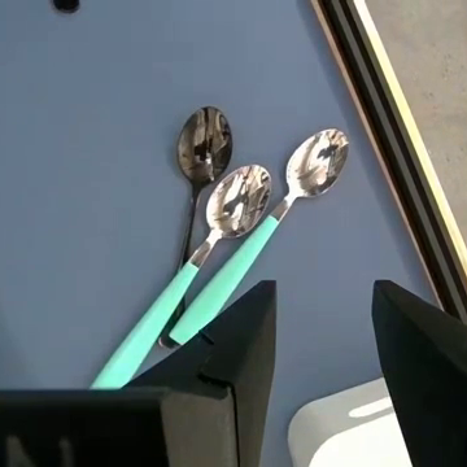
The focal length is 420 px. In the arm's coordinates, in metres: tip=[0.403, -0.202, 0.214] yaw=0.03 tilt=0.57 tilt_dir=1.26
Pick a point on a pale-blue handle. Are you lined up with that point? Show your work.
Pale-blue handle: at (212, 299)
Going straight down, the gripper lands at: (249, 308)
Error right in the image ≈ -0.028 m
Error up in the image ≈ 0.006 m
Image right, in the arm's axes = (cos(yaw), sin(yaw)) = (cos(0.03), sin(0.03)) = (1.000, 0.030)
Image up, in the arm's axes = (-sin(yaw), cos(yaw)) = (-0.030, 1.000)
Move = error right × image right + error up × image up = -0.028 × (1.000, 0.030) + 0.006 × (-0.030, 1.000) = (-0.028, 0.005) m
New position = tip + move = (0.403, -0.202) + (-0.028, 0.005) = (0.375, -0.197) m
Distance to move = √((-0.028)² + 0.005²) = 0.028 m
Lined up (within 0.02 m)? 0.028 ≥ 0.02, so no
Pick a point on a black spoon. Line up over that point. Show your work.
Black spoon: at (206, 142)
Going straight down, the gripper lands at: (249, 308)
Error right in the image ≈ -0.036 m
Error up in the image ≈ 0.115 m
Image right, in the arm's axes = (cos(yaw), sin(yaw)) = (cos(0.03), sin(0.03)) = (1.000, 0.030)
Image up, in the arm's axes = (-sin(yaw), cos(yaw)) = (-0.030, 1.000)
Move = error right × image right + error up × image up = -0.036 × (1.000, 0.030) + 0.115 × (-0.030, 1.000) = (-0.039, 0.114) m
New position = tip + move = (0.403, -0.202) + (-0.039, 0.114) = (0.364, -0.088) m
Distance to move = √((-0.039)² + 0.114²) = 0.120 m
Lined up to begin with (within 0.02 m)? 0.120 ≥ 0.02, so no
